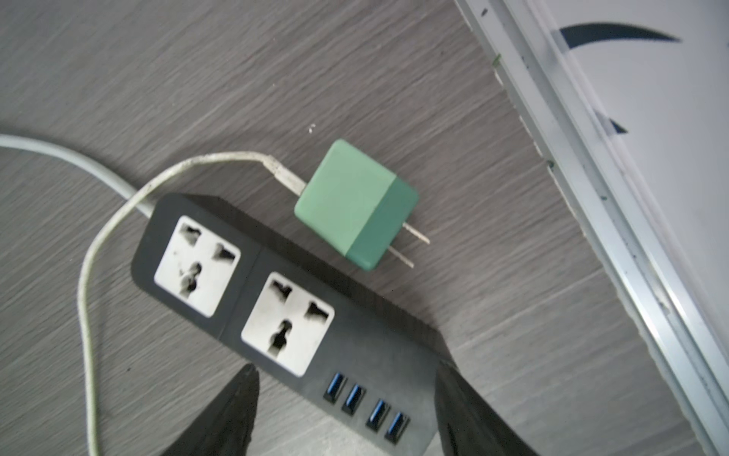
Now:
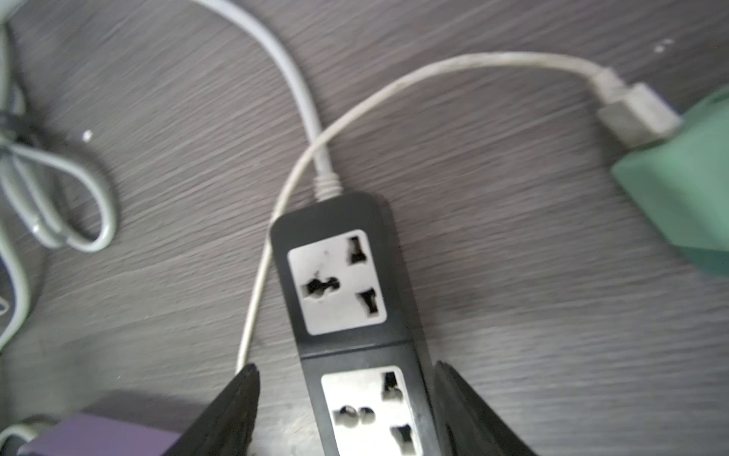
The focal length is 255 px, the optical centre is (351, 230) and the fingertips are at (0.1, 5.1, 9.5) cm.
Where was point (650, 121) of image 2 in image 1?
[290, 186]
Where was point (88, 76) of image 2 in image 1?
out of view
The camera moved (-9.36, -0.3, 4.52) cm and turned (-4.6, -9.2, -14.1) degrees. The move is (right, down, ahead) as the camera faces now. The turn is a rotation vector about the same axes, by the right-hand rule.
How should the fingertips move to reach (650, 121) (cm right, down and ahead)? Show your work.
In image 1: (290, 186)
Lens distortion: small
With the camera's turn undone = (290, 186) rotated by (4.6, 9.2, 14.1) degrees = (346, 157)
Parallax in x = 346 − 650 = -304 px
Pixels from centre = 346 − 351 = -5 px
Depth = (focal length × move right − pixels from centre × move ahead) ÷ parallax = (255 × (-9.36) − (-5) × 4.52) ÷ (-304) = (-2386.8 − (-22.6)) ÷ (-304) = -2364.2 ÷ (-304) = 7.8 cm
Right of the camera ≈ 9.2 cm
Down from the camera ≈ -3.1 cm
From the fingertips = (right, down, depth) − fingertips = (9.2, -3.1, 7.8) − (0.1, 5.1, 9.5) = (9.1, -8.2, -1.7) cm
Would closing now pinch that exact spot? no
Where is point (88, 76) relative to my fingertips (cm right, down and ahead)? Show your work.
In image 1: out of view, so can't triangulate
Depth ≈ 17.2 cm
Right of the camera ≈ -17.7 cm
Down from the camera ≈ -9.7 cm
From the fingertips = (right, down, depth) − fingertips = (-17.7, -9.7, 17.2) − (0.1, 5.1, 9.5) = (-17.8, -14.8, 7.7) cm
Would closing now pinch that exact spot? no
